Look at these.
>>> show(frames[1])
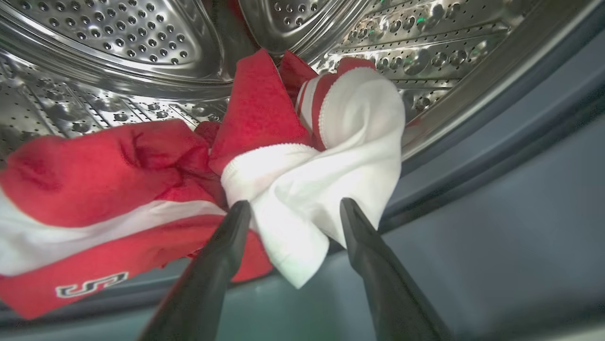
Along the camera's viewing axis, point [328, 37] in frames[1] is 34.1 centimeters out.
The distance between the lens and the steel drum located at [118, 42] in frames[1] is 28.8 centimeters.
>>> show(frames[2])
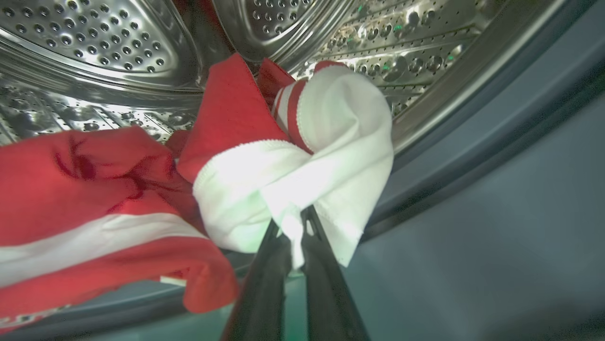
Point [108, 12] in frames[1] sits 26.5 centimeters from the camera.
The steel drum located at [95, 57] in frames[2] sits 28.1 centimeters from the camera.
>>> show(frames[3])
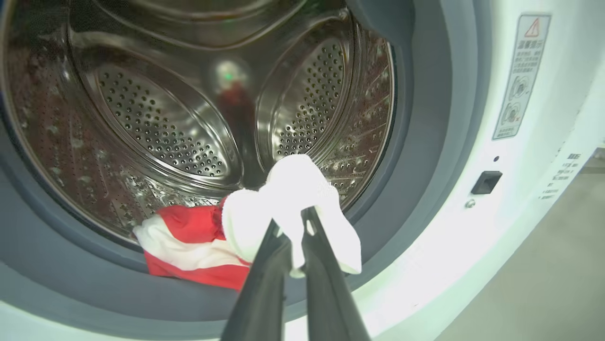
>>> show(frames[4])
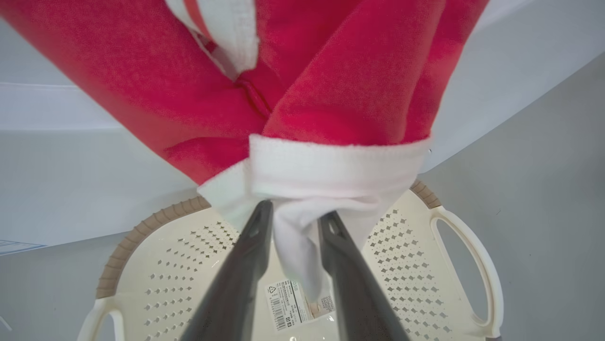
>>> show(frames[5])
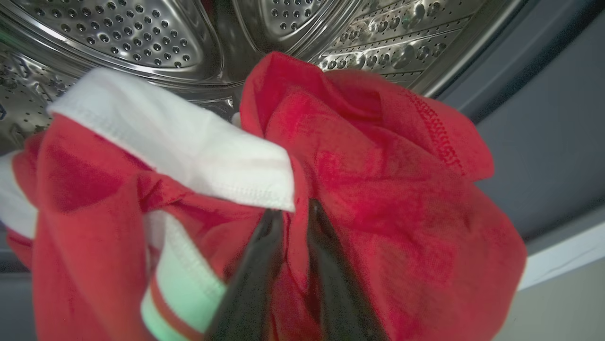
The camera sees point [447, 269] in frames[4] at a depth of 21.2 centimeters.
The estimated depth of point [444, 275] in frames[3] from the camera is 21.9 centimeters.
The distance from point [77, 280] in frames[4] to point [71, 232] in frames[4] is 5.4 centimeters.
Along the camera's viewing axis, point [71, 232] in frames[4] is 24.4 centimeters out.
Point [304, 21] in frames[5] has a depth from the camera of 35.3 centimeters.
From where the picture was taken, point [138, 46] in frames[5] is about 31.5 centimeters away.
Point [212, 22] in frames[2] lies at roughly 30.8 centimeters from the camera.
